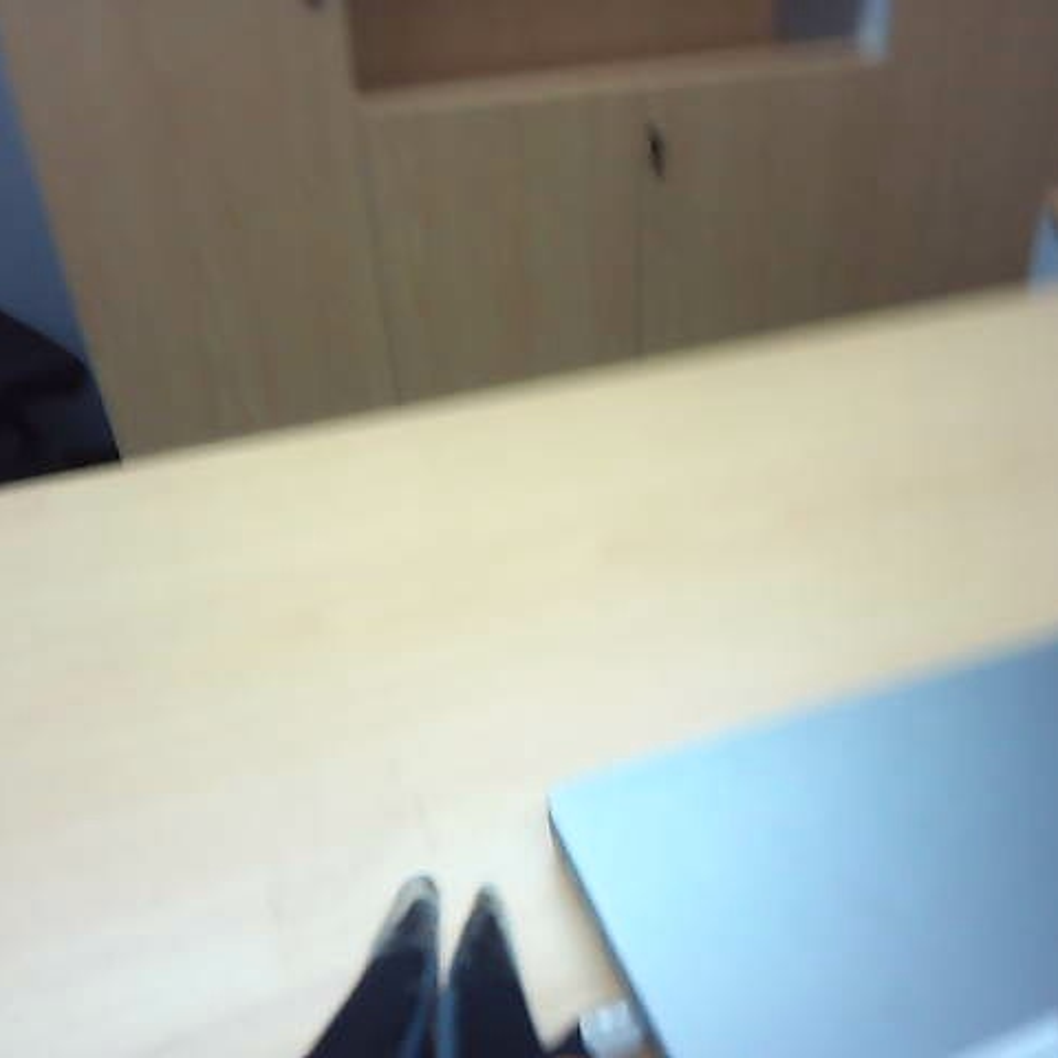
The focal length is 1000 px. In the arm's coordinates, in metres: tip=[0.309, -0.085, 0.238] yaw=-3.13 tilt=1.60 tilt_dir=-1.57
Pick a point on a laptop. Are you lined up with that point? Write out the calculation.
Laptop: pixel (973, 860)
Where the gripper would land if lowered vertically: below the image
Offset right in the image ≈ 0.127 m
Offset up in the image ≈ 0.165 m
Image right, in the arm's axes = (cos(yaw), sin(yaw)) = (cos(-3.13), sin(-3.13)) = (-1.000, -0.012)
Image up, in the arm's axes = (-sin(yaw), cos(yaw)) = (0.012, -1.000)
Move = offset right × image right + offset up × image up = 0.127 × (-1.000, -0.012) + 0.165 × (0.012, -1.000) = (-0.125, -0.167) m
Goal = tip + move = (0.309, -0.085) + (-0.125, -0.167) = (0.184, -0.252) m
Length of the move = √((-0.125)² + (-0.167)²) = 0.209 m
Lined up (within 0.02 m)? 0.209 ≥ 0.02, so no
